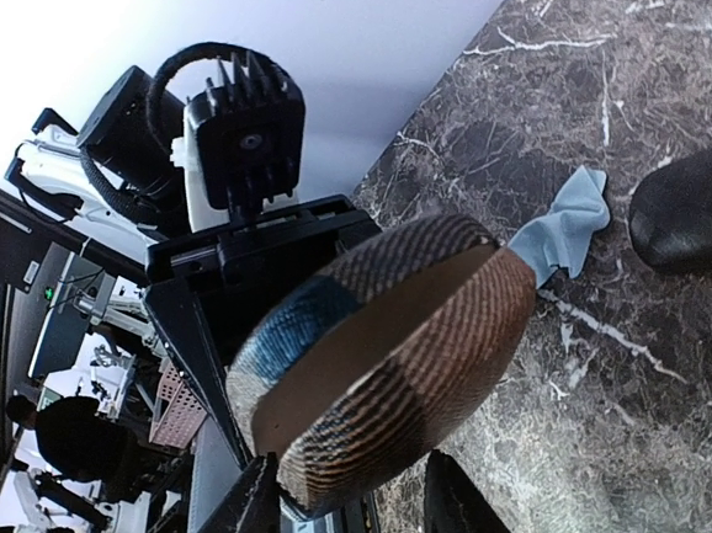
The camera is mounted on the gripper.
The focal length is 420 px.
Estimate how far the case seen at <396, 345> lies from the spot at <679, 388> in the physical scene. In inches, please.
About 7.4 inches
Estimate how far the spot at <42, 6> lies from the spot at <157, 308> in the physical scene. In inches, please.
About 26.5 inches
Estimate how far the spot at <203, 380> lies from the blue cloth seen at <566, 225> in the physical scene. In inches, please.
About 9.2 inches
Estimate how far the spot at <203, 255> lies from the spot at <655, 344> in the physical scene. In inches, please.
About 9.2 inches
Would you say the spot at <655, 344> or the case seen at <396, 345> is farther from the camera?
The spot at <655, 344>
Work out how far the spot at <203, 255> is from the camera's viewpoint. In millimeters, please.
About 175 millimeters
